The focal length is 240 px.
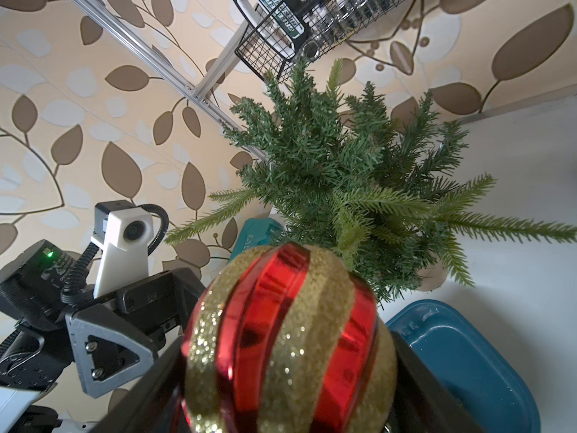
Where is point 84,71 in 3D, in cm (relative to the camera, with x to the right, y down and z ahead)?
(-57.7, -38.2, 65.5)

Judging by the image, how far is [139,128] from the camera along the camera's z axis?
0.74m

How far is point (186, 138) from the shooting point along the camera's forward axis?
2.712 feet

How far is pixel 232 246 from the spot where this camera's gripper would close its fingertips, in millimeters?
862

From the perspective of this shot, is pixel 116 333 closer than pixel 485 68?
Yes

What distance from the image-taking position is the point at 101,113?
67.8cm

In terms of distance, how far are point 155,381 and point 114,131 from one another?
33.06 inches

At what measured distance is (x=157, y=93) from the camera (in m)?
0.77

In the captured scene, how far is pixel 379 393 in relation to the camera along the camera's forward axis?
72mm

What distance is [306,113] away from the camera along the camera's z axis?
0.801 ft

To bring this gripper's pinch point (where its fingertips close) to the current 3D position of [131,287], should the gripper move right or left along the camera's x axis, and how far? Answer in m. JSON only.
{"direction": "left", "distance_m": 0.158}

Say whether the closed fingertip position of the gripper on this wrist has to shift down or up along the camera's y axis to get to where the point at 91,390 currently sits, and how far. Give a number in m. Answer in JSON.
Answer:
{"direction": "down", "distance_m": 0.087}

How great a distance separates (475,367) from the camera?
13.13 inches

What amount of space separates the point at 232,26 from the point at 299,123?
0.49 metres

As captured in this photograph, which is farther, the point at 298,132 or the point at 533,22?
the point at 533,22

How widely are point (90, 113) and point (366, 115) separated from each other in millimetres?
797

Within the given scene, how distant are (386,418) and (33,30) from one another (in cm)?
99.5

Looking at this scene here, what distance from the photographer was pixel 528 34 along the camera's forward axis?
0.39m

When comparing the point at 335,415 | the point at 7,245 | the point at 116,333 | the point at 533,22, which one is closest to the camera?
the point at 335,415

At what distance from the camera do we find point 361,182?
0.740ft

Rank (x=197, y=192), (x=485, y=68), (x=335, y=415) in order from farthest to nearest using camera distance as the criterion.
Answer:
(x=197, y=192), (x=485, y=68), (x=335, y=415)

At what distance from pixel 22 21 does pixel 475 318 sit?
113.4 cm

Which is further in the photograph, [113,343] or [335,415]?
[113,343]

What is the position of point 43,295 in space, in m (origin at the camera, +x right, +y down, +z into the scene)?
(-0.253, 0.076, 0.242)

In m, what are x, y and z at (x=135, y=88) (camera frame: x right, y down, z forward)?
(-0.480, -0.373, 0.732)

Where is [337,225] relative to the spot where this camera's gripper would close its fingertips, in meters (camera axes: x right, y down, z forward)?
(0.050, -0.041, 0.144)

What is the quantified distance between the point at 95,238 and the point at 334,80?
0.936ft
